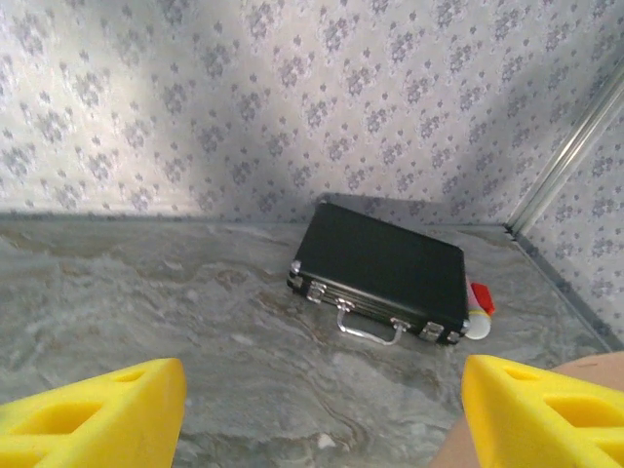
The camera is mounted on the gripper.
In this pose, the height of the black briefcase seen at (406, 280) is 2.6in.
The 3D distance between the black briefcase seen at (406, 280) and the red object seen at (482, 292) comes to 6.9in.
